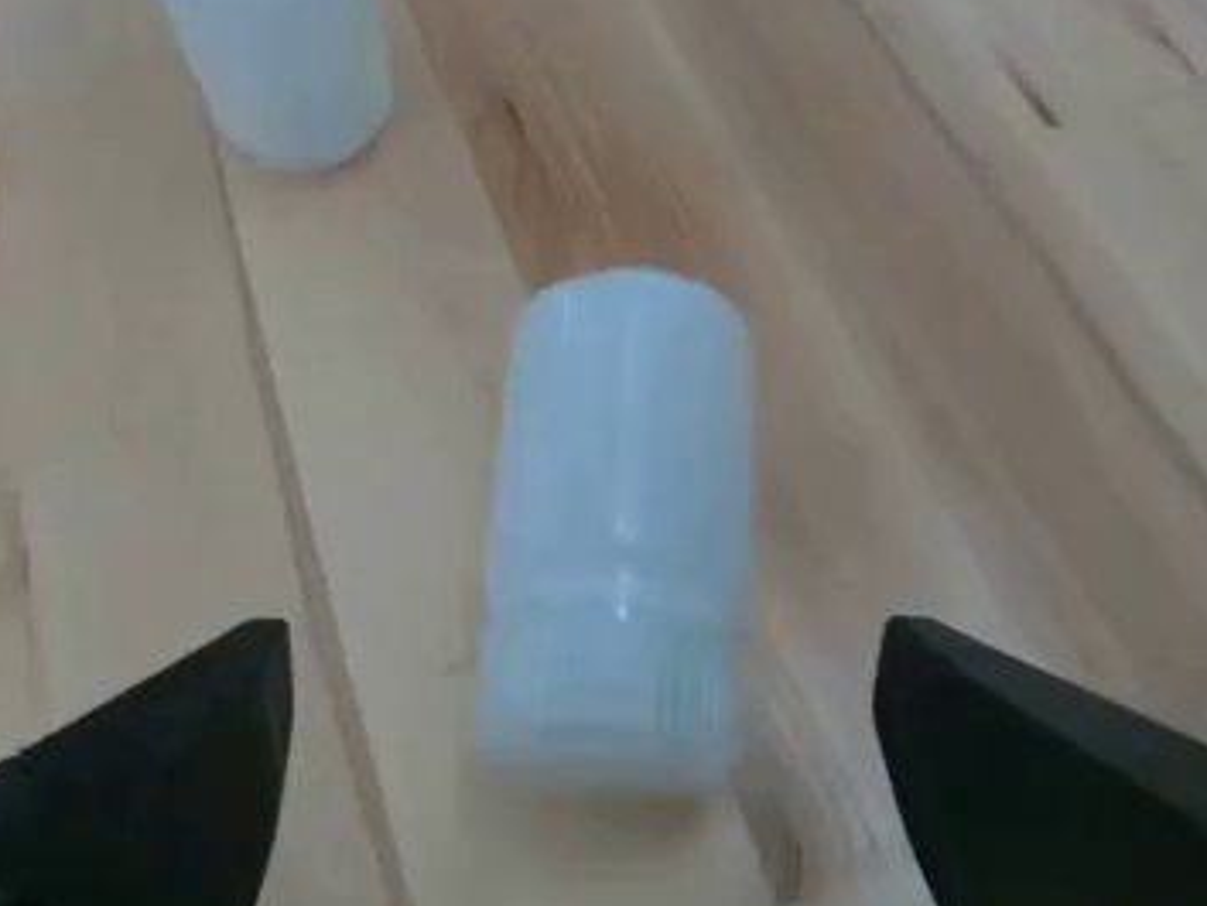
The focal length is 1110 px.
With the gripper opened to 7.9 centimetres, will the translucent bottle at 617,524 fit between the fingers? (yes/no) Yes.
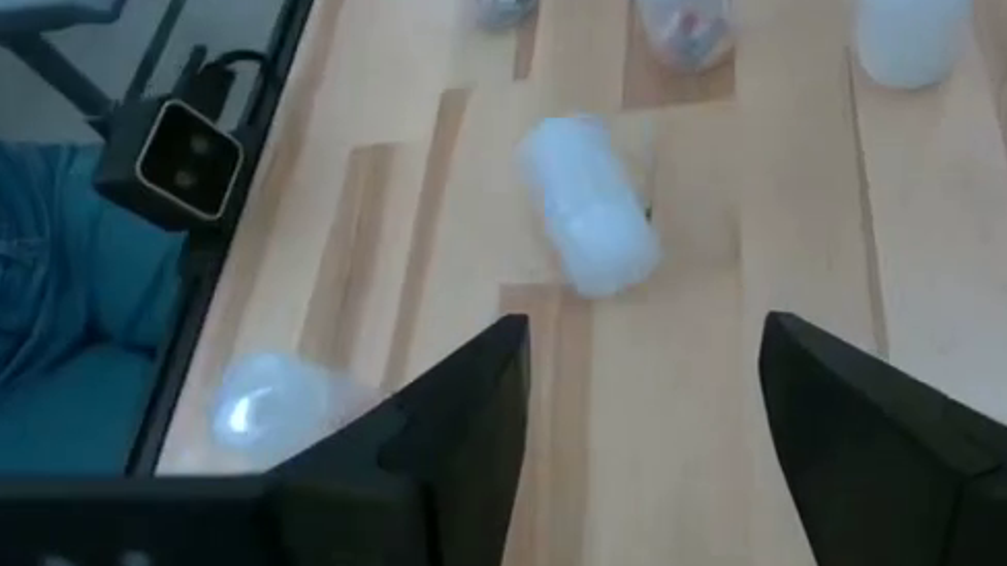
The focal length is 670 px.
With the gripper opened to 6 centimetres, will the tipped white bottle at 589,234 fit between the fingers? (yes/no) Yes.
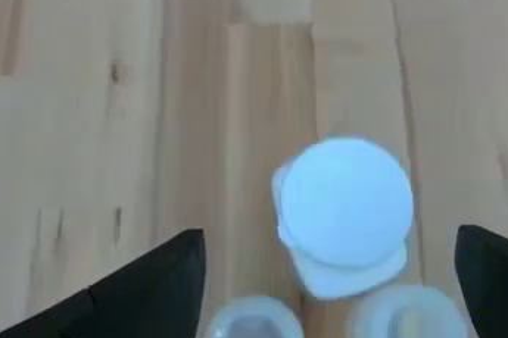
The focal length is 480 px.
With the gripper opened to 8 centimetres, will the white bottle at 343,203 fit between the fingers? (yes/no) Yes.
